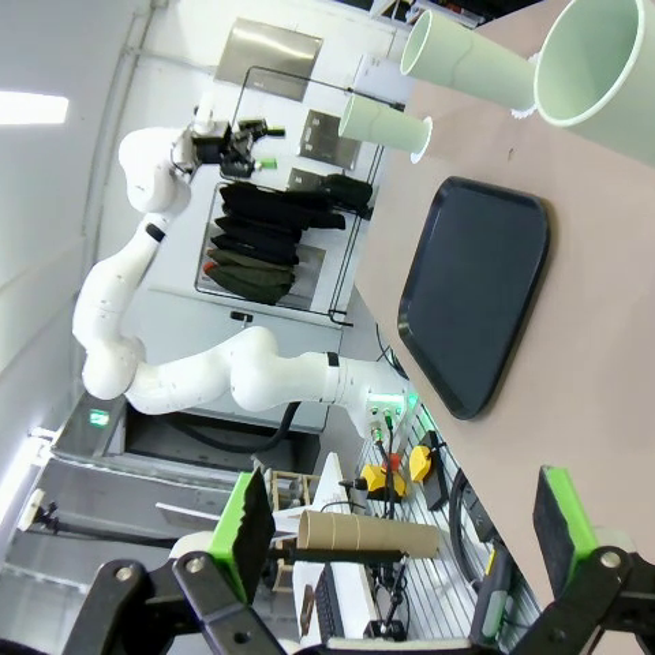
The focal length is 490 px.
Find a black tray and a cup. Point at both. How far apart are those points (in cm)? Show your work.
Black tray: pixel (483, 246), depth ≈ 60.0 cm
Cup: pixel (625, 81), depth ≈ 17.4 cm
Offset in the image plane ≈ 1.8 cm
Depth offset = 60.0 − 17.4 = 42.6 cm
Straight-line distance = √(offset in the image plane² + depth offset²) = √(1.8² + 42.6²) = 42.6 cm
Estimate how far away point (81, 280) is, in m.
3.589
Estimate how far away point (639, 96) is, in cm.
17.9
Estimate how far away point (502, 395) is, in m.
0.508
